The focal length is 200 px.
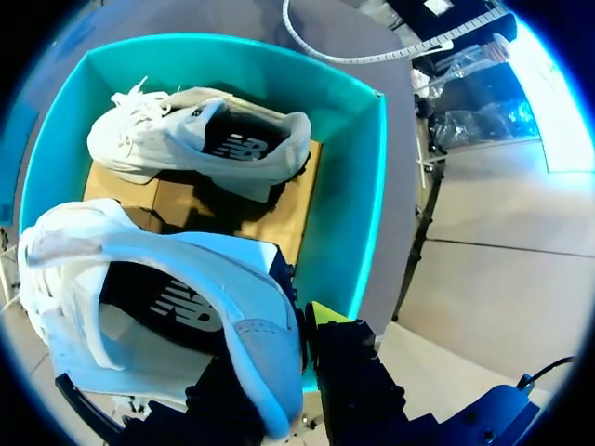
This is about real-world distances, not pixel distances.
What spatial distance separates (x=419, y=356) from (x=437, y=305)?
0.348m

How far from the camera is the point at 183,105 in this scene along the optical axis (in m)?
0.134

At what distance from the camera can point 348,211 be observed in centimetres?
18.4

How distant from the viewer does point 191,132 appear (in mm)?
124

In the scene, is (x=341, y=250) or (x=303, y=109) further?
(x=303, y=109)

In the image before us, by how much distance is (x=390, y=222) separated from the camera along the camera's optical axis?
336 mm

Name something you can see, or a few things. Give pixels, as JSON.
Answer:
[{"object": "heel collar", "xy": [265, 344]}, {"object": "dark insole", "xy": [177, 307]}]

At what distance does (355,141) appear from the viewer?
0.626ft

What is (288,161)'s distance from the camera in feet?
0.512

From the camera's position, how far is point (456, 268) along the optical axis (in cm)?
93.8

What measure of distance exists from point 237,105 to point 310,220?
0.171 metres

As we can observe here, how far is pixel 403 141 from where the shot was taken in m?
0.347

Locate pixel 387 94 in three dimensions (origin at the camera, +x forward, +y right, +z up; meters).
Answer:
(0.337, 0.208, 0.305)

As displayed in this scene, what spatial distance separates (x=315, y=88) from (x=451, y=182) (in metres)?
1.737

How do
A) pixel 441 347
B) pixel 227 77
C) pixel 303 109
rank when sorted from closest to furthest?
pixel 227 77
pixel 303 109
pixel 441 347

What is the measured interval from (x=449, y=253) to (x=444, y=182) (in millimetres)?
702

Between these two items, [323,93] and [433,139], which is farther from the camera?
[433,139]

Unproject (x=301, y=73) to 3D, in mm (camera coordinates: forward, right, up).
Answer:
(146, 5, 147)
